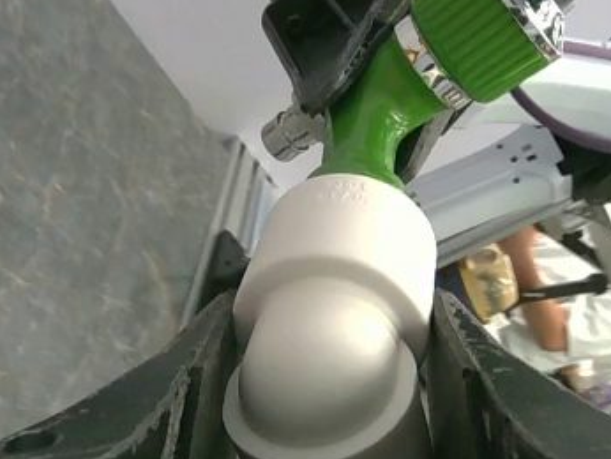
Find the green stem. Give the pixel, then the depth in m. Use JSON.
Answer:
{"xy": [375, 126], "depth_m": 0.179}

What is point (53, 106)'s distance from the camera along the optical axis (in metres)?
0.58

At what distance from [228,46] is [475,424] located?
31.30 inches

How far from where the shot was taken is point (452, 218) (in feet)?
1.88

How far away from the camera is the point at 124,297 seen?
55.1cm

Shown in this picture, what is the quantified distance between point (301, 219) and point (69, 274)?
0.41m

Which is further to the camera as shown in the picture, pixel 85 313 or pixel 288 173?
pixel 288 173

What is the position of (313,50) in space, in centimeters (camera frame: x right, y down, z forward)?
(0.3, -5.7, 21.9)

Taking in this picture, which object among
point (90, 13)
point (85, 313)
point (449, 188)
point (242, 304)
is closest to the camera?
point (242, 304)

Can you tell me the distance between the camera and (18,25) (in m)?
0.59

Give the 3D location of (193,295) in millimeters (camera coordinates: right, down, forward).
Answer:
(-101, 60, 641)

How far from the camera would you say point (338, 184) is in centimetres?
13.6

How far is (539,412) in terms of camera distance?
8.4cm

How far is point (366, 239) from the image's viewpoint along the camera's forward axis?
0.12 m

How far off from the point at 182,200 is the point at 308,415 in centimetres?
61.4

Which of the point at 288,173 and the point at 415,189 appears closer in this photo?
the point at 415,189

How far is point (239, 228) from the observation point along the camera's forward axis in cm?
78.9

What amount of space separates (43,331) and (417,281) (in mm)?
391
